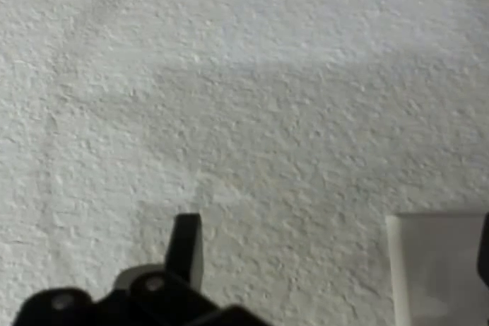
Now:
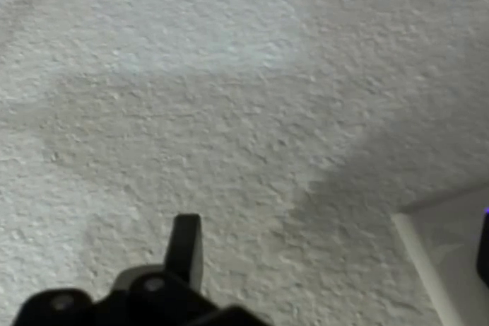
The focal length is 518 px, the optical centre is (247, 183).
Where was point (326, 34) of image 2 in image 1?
[389, 55]
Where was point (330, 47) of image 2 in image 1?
[388, 67]
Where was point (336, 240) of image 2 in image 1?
[333, 222]
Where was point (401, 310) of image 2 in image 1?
[364, 290]
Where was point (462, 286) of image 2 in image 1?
[421, 288]
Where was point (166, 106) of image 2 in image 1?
[234, 77]
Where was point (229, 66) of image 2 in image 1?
[297, 59]
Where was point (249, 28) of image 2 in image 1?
[325, 32]
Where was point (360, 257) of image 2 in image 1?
[347, 240]
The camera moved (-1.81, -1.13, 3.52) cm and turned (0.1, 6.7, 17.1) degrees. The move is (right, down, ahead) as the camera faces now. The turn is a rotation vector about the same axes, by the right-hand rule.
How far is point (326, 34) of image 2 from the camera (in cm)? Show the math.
Same point in image 1: (389, 55)
Lens distortion: small
Without the rotation = (389, 55) rotated by (-0.1, -6.7, -17.1) degrees = (284, 32)
Disparity in x = 284 − 326 = -42 px
Pixels from centre = 284 − 247 = 37 px
Depth = (focal length × move right − pixels from centre × move ahead) / disparity = (518 × (-1.81) − 37 × 3.52) / (-42) = (-937.58 − 130.24) / (-42) = -1067.82 / (-42) = 25.4 cm
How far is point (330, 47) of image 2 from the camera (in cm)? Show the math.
Same point in image 1: (388, 67)
Lens distortion: small
Without the rotation = (388, 67) rotated by (-0.1, -6.7, -17.1) degrees = (287, 44)
Disparity in x = 287 − 330 = -43 px
Pixels from centre = 287 − 247 = 40 px
Depth = (focal length × move right − pixels from centre × move ahead) / disparity = (518 × (-1.81) − 40 × 3.52) / (-43) = (-937.58 − 140.8) / (-43) = -1078.38 / (-43) = 25.1 cm
